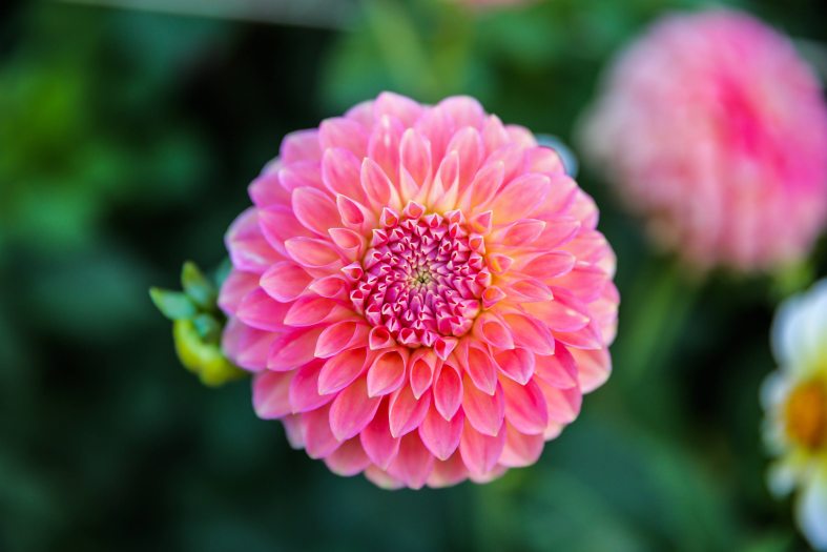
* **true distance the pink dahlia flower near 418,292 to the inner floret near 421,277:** 0.004 m
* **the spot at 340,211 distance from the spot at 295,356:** 0.037 m
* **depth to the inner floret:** 0.328 m
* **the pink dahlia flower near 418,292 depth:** 0.326 m
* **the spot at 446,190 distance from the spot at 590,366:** 0.058 m
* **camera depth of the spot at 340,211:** 0.319 m
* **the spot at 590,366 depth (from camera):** 0.329 m
